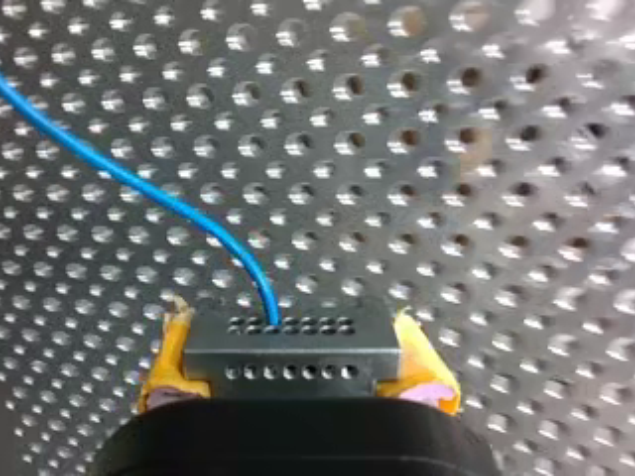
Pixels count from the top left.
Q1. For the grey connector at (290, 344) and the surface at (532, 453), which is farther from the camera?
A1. The surface at (532, 453)

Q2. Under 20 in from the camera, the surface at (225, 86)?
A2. Yes

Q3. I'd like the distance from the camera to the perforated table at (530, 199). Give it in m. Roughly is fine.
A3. 0.22 m

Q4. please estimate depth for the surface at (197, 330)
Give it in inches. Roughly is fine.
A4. 5 in

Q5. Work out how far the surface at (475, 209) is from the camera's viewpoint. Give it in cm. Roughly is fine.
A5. 22 cm

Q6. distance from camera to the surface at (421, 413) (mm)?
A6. 85 mm

